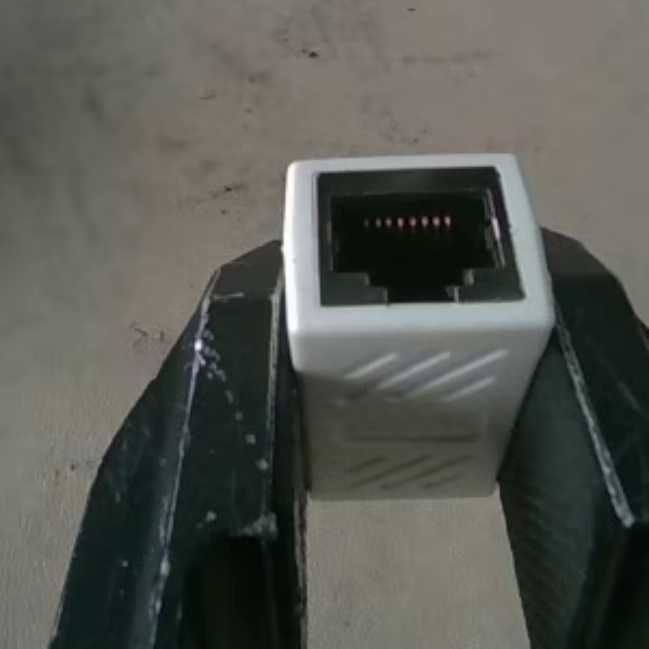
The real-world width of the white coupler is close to 21 mm.
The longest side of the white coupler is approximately 35 mm.
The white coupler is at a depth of 70 mm.
